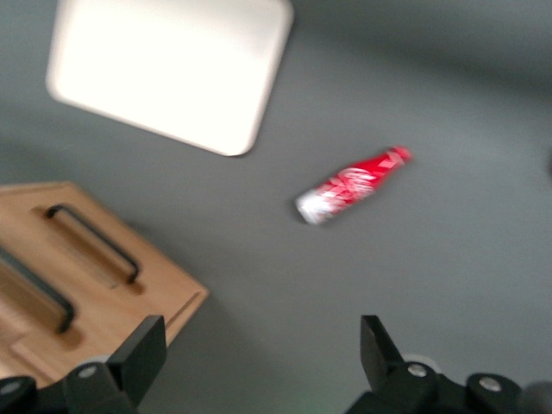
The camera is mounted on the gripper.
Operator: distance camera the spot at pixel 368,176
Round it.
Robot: 53 centimetres
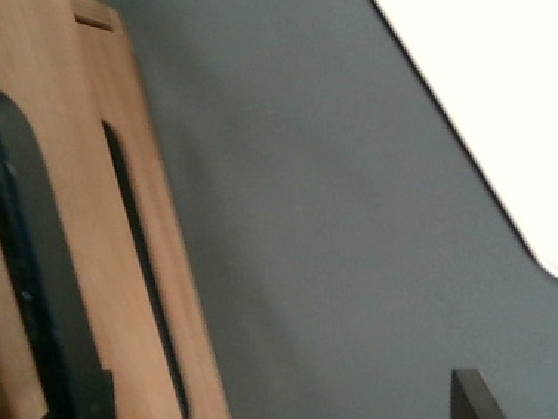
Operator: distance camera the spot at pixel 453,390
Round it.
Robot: 13 centimetres
